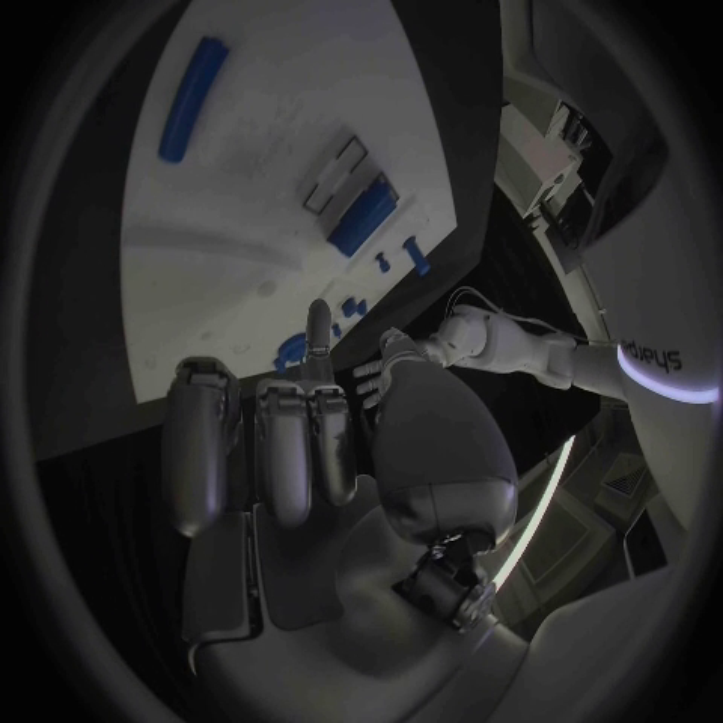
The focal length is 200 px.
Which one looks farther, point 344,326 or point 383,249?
point 344,326

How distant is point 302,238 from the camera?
0.543 ft

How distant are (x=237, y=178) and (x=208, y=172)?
0.019 metres

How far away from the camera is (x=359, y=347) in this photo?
1.957 ft

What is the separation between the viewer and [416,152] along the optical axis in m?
0.145

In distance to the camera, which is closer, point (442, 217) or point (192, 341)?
point (192, 341)

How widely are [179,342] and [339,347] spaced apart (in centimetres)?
36.7

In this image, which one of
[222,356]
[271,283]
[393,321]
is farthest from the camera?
[393,321]

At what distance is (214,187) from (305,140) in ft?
0.199

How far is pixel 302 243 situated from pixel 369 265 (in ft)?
0.370

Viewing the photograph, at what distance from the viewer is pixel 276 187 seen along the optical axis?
11.3cm

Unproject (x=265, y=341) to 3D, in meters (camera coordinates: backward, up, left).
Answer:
(-0.260, 0.021, 0.125)

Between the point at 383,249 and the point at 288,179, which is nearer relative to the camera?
the point at 288,179

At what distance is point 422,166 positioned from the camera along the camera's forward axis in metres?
0.162

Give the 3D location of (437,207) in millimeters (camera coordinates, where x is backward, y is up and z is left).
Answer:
(-232, 167, -109)

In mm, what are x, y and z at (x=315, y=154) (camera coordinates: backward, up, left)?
(-108, 112, 28)

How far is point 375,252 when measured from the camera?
0.239 metres

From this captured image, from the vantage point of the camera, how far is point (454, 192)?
0.222 m

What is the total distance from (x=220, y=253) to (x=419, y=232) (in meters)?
0.245

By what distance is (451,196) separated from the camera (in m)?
0.227

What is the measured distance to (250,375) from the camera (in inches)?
12.71

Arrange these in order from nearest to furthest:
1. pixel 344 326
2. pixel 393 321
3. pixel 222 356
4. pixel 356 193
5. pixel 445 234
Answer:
pixel 356 193, pixel 222 356, pixel 445 234, pixel 344 326, pixel 393 321

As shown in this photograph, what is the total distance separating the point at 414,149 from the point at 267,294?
7.01 inches
